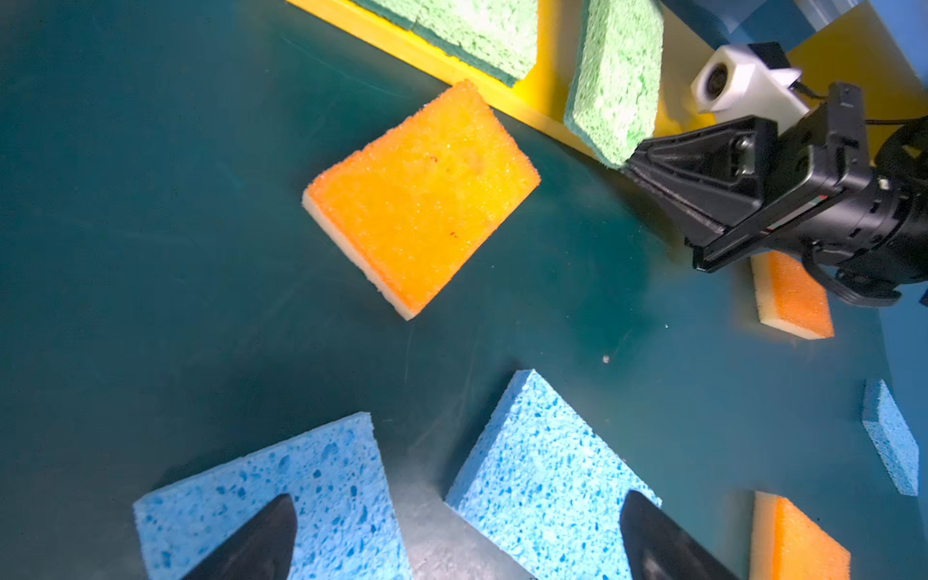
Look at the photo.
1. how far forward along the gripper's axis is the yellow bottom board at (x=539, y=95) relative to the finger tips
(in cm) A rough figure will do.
19
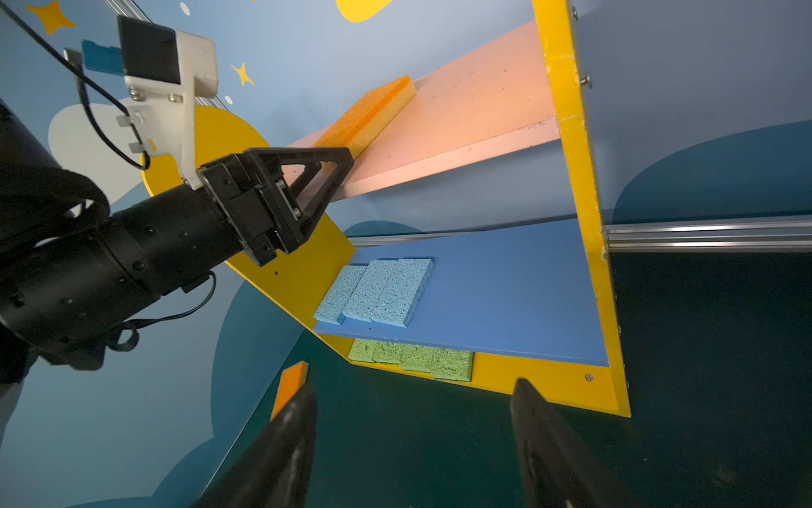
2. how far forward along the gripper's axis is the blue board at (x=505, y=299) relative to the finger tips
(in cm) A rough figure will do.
25
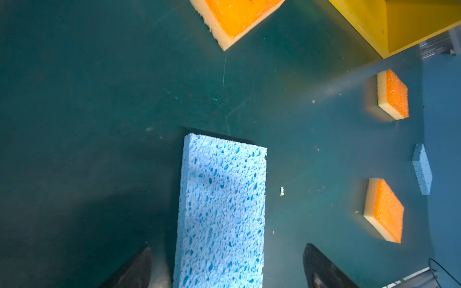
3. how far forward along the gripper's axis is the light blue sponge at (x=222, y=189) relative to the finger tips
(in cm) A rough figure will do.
4
